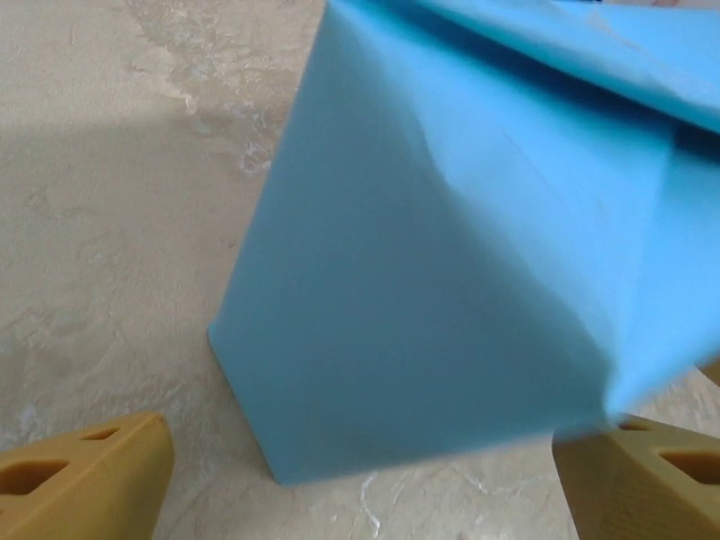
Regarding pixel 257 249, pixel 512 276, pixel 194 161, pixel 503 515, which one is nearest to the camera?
pixel 512 276

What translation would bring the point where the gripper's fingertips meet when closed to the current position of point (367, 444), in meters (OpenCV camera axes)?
(0.002, 0.006, 0.006)

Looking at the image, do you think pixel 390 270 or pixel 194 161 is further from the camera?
pixel 194 161

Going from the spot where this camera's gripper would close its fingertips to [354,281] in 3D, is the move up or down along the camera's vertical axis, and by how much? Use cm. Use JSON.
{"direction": "up", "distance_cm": 3.2}

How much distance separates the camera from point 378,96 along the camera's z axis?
0.06m

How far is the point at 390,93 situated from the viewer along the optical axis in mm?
62

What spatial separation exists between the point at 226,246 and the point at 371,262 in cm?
14.6

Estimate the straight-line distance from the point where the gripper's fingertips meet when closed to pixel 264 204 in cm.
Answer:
5.4

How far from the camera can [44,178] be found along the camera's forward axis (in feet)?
0.61

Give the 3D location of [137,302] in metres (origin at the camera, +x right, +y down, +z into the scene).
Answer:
(-0.089, 0.014, 0.179)

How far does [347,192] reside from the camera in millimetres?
74

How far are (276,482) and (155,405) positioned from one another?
2.13 inches

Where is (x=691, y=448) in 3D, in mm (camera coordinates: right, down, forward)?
(55, 29, 71)

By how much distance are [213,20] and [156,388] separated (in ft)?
0.74

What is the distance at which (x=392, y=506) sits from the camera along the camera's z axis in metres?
0.18

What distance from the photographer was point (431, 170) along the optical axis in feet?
0.19

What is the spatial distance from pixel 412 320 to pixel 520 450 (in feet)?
0.60

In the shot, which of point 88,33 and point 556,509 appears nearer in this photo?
point 556,509

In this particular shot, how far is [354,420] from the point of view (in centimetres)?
9.9

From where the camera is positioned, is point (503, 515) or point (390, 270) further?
point (503, 515)

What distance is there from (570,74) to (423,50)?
0.03 metres

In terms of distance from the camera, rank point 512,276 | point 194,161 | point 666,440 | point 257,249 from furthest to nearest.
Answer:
point 194,161 > point 257,249 > point 666,440 > point 512,276

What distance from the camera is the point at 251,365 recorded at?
145 mm

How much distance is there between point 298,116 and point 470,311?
0.156ft

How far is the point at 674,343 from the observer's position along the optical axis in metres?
0.05

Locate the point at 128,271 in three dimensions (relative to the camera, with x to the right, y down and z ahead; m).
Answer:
(-0.095, 0.002, 0.183)

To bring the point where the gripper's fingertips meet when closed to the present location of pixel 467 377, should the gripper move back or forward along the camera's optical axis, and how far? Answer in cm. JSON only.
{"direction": "back", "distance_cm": 3.0}
